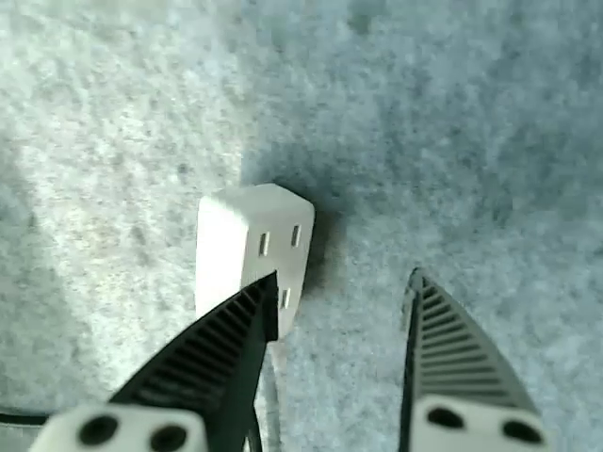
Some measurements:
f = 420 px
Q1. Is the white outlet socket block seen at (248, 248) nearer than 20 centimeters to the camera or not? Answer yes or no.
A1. yes

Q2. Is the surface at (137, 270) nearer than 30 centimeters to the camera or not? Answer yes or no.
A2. yes

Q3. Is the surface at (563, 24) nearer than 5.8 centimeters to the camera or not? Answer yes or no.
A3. no

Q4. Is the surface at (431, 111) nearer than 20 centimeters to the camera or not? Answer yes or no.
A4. yes

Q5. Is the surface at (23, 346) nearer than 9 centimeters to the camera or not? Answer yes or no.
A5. no

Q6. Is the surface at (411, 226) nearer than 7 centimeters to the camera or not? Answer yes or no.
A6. no

